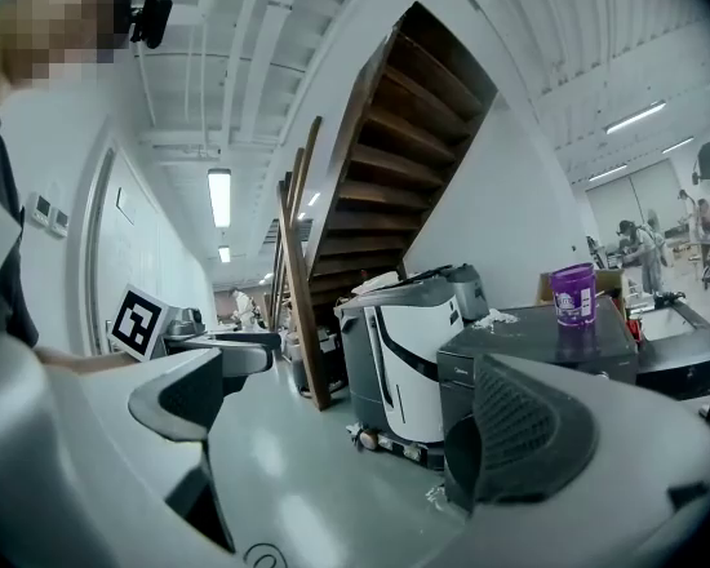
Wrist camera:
**Tell which is farther away: the spot at (390, 244) or the staircase @ (405, 131).**
spot at (390, 244)

**The spot at (493, 273) closer than the spot at (400, 225)?**
yes

**Is it the case that the spot at (426, 214) is closer to the camera than the spot at (391, 254)?**
yes

**Compute the norm of the vector from the staircase @ (405, 131) to the spot at (493, 273). I need it in feet. Number only.**
4.5

**Of the spot at (377, 173) and the spot at (236, 187), which lies nearer to the camera?**
spot at (377, 173)

**How long would a straight line from the spot at (391, 254) to the spot at (377, 173) be? I need it in feet. Number only.**
4.0

**How far from the spot at (400, 225) is the spot at (236, 187)? I need it in feet. Number only.**
6.5

**Now find how far the spot at (390, 244) is from the spot at (426, 214). I need it in feet. Number only.**
1.7

